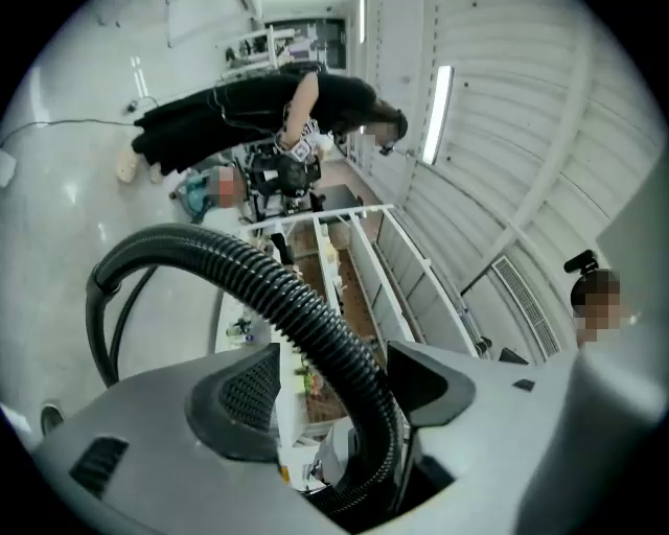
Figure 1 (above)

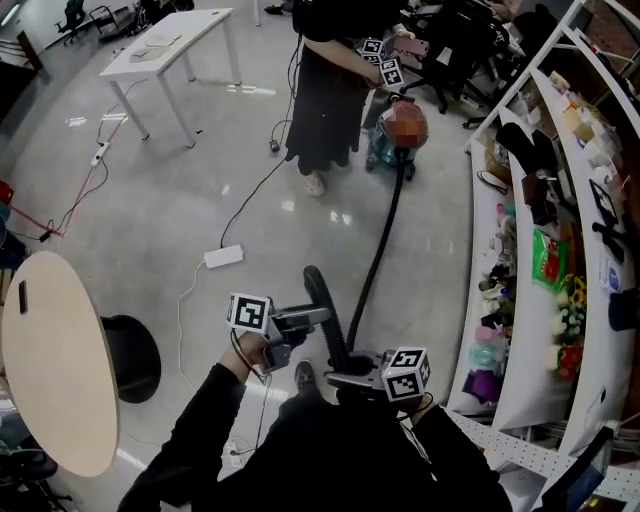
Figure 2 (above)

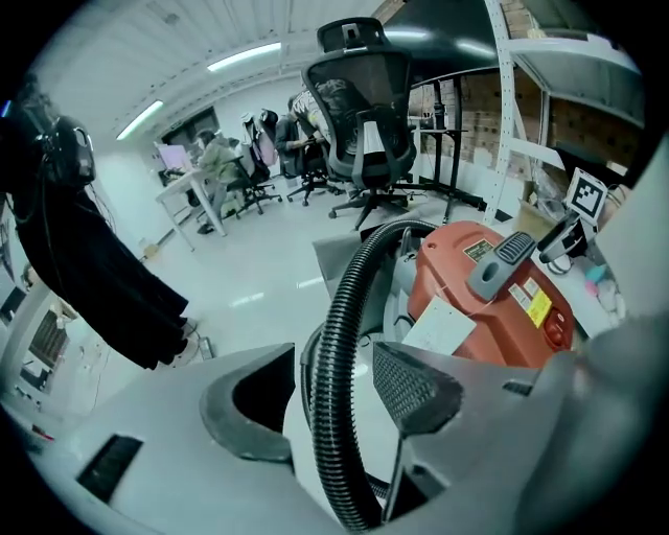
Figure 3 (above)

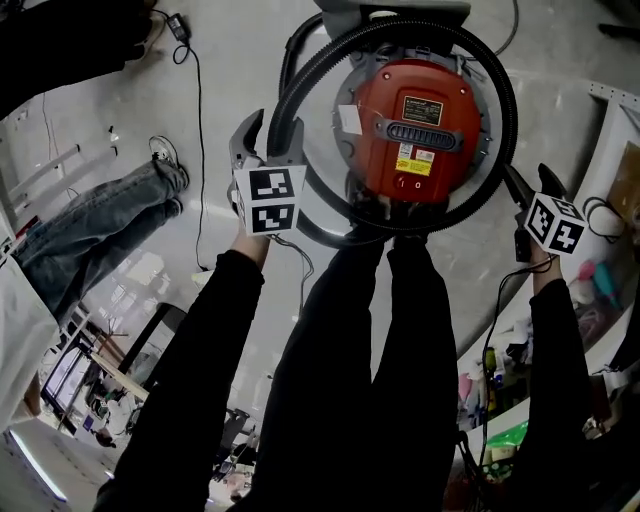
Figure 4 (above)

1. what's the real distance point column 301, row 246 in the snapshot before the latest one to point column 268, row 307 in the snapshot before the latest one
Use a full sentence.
The vector from point column 301, row 246 in the snapshot before the latest one to point column 268, row 307 in the snapshot before the latest one has a length of 0.49 meters.
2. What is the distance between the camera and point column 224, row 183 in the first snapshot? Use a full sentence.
The distance from the camera to point column 224, row 183 in the first snapshot is 0.93 meters.
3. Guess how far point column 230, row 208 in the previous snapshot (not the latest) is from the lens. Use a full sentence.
Measured from the camera, point column 230, row 208 in the previous snapshot (not the latest) is 2.28 meters away.
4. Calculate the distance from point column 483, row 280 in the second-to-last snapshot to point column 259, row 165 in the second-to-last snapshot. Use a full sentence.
In the real scene, point column 483, row 280 in the second-to-last snapshot and point column 259, row 165 in the second-to-last snapshot are separated by 2.24 meters, point to point.
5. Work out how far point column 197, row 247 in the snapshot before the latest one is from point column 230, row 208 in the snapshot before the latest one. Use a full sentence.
Measured in 3D, the distance from point column 197, row 247 in the snapshot before the latest one to point column 230, row 208 in the snapshot before the latest one is 1.03 meters.
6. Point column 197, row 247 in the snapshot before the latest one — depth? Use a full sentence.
The camera sees point column 197, row 247 in the snapshot before the latest one at a depth of 1.58 meters.
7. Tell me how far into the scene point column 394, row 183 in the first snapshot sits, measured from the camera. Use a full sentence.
As far as I can tell, point column 394, row 183 in the first snapshot is 3.34 meters from the camera.
